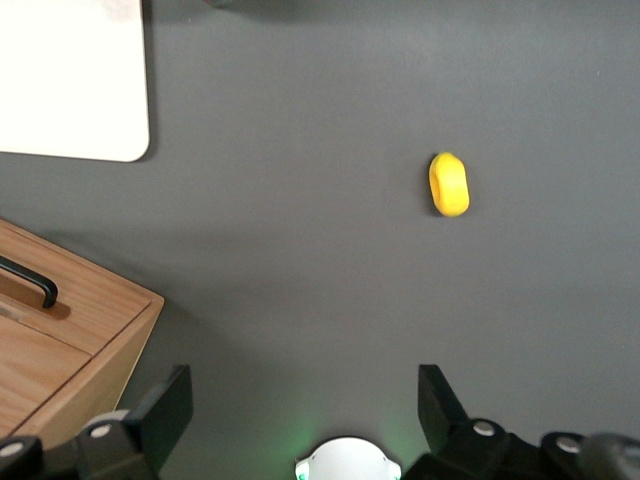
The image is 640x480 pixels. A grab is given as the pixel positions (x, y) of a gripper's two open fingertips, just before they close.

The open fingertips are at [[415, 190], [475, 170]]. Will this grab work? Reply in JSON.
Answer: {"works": true}

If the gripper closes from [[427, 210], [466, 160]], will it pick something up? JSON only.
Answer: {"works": true}

